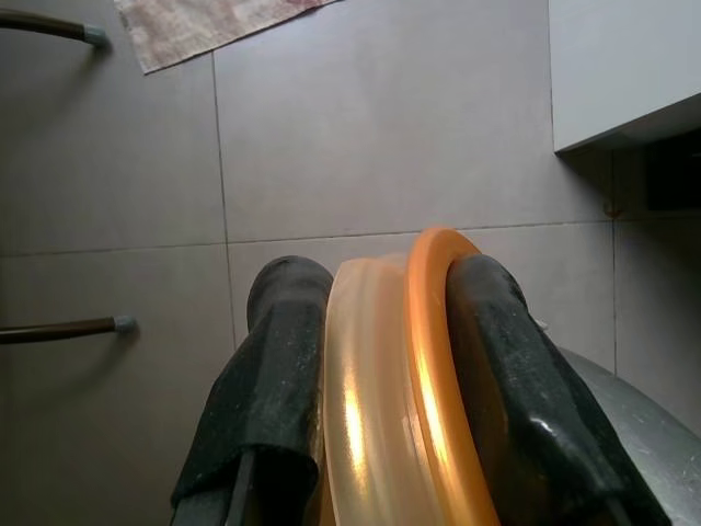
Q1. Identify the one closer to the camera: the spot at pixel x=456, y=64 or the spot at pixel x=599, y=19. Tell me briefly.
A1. That's the spot at pixel x=599, y=19.

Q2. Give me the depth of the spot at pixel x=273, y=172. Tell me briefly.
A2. I'd estimate 0.66m.

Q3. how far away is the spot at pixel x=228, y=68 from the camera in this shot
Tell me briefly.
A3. I'd estimate 0.65m.

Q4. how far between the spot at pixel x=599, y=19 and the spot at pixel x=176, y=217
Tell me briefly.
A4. Roughly 0.62m.

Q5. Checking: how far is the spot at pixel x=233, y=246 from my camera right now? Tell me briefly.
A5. 0.67m.

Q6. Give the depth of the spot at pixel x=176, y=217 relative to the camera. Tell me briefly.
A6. I'd estimate 0.67m.

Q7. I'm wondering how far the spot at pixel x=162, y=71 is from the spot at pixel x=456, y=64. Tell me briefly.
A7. Around 0.44m, point to point.

